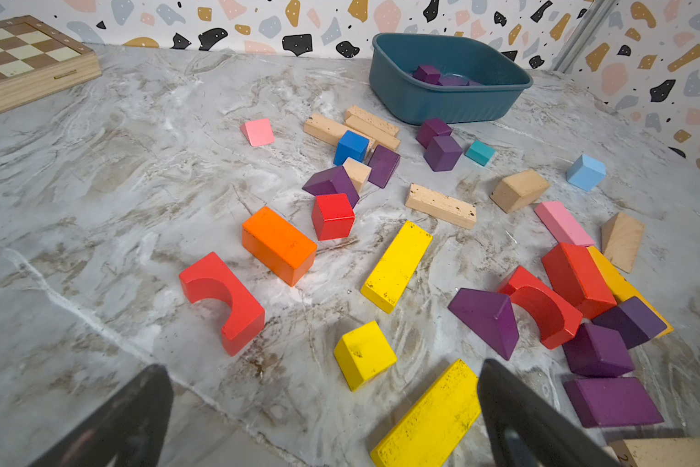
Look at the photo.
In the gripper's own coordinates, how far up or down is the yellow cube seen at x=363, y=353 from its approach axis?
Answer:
Down: 0.082 metres.
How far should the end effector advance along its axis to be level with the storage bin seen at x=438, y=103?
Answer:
About 0.374 metres.
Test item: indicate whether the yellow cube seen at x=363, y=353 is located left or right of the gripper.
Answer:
Right.
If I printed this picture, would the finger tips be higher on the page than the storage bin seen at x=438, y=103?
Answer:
No.
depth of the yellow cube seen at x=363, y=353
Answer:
About 0.197 metres.
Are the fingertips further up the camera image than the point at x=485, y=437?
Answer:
Yes.
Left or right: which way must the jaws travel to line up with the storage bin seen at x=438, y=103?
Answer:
Right.
